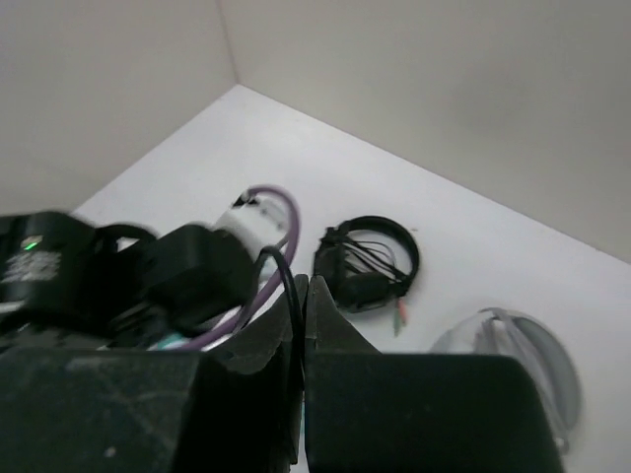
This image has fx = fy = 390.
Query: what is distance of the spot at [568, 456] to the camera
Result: 0.506m
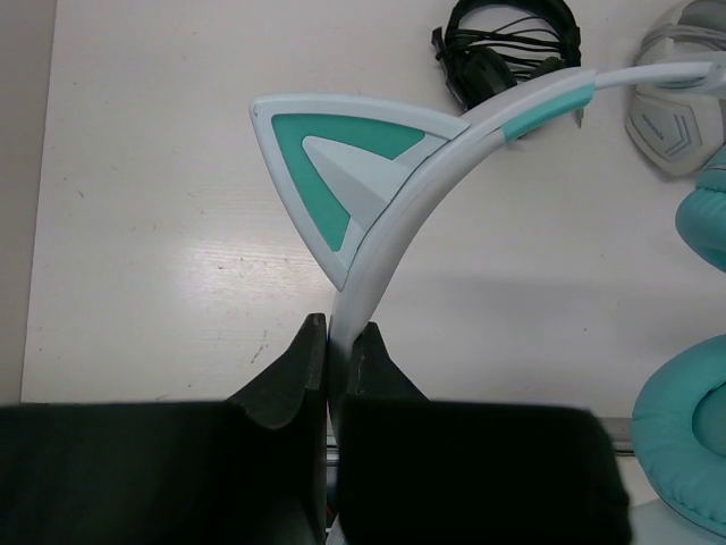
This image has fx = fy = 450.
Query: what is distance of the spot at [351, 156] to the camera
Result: 0.107m
